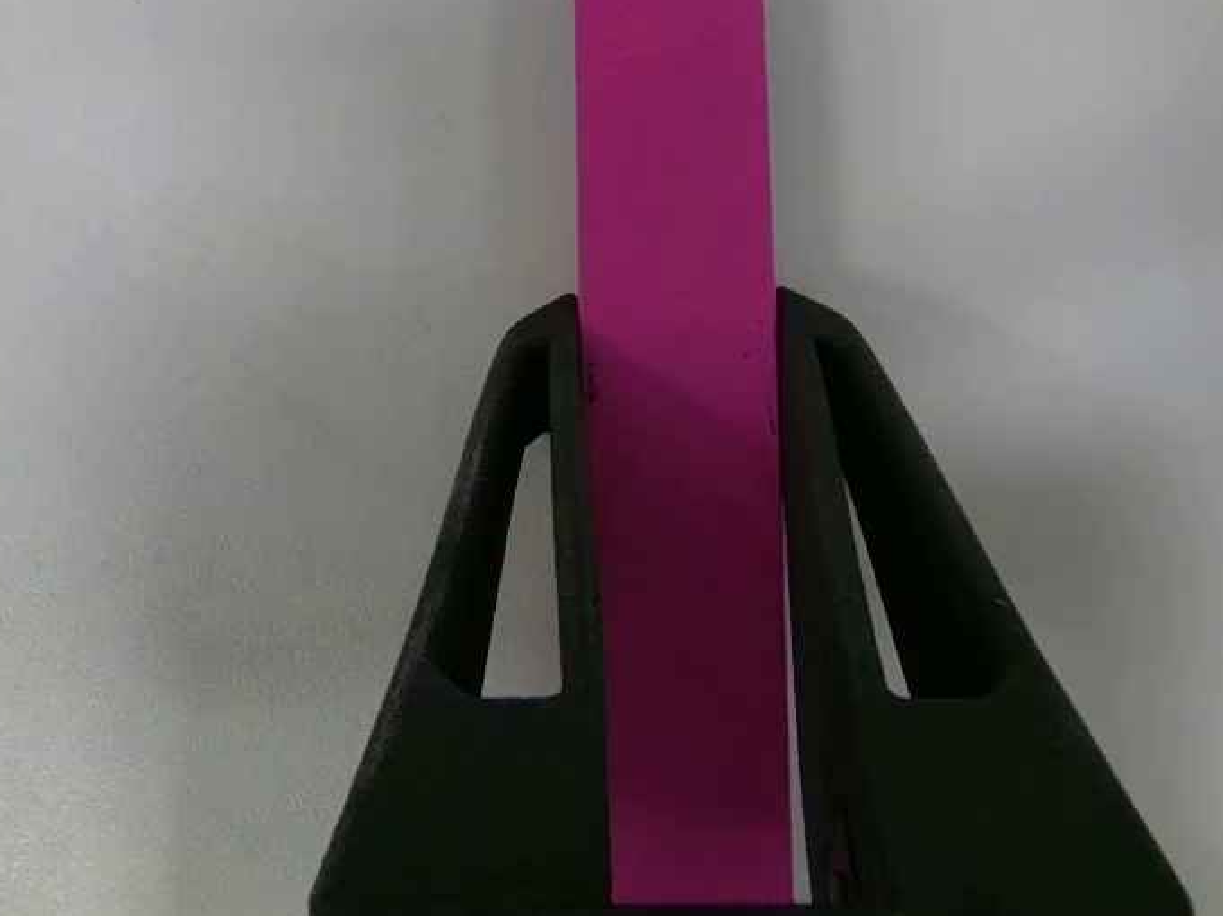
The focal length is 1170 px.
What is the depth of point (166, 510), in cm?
12.2
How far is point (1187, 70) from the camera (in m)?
0.137
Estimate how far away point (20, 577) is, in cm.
12.0
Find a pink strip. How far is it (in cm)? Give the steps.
Pixel: (676, 272)
Opposite edges: (582, 357), (778, 349)
Span in the image = √((778 − 582)² + (357 − 349)²) = 196 px
Real span ≈ 1.9 cm
Distance from the camera = focal length × real span ÷ span in the image = 1170 × 1.9 ÷ 196 = 11.3 cm
